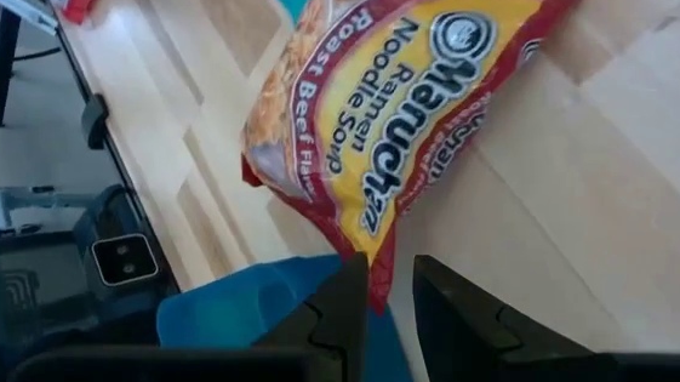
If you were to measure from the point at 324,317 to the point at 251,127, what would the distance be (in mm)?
144

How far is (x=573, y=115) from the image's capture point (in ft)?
0.487

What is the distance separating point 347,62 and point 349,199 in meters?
0.056

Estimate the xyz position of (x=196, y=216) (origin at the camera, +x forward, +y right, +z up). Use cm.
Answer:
(32.0, -11.5, -2.1)

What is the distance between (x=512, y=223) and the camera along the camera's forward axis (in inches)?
6.52

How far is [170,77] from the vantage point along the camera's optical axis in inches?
12.94

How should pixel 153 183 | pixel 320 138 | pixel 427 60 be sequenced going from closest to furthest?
pixel 427 60 → pixel 320 138 → pixel 153 183

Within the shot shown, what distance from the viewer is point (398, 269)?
0.204 metres

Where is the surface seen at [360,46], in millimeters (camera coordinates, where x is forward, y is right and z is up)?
(156, 8, 57)

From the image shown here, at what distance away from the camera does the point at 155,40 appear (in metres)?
0.337

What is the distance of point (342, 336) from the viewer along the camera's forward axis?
62 millimetres

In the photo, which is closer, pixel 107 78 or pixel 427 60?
pixel 427 60

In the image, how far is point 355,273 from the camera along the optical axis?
0.089m

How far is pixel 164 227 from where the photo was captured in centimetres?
35.5

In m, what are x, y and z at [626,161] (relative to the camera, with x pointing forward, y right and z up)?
(0.139, 0.104, 0.011)

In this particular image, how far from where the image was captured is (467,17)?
5.60 inches

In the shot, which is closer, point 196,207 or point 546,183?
point 546,183

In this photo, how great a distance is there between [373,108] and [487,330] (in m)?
0.101

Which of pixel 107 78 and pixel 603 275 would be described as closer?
pixel 603 275

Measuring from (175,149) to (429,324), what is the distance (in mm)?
299

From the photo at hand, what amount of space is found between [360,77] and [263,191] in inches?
5.30

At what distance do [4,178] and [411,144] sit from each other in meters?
3.676

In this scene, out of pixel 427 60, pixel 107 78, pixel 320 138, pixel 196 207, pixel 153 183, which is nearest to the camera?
pixel 427 60
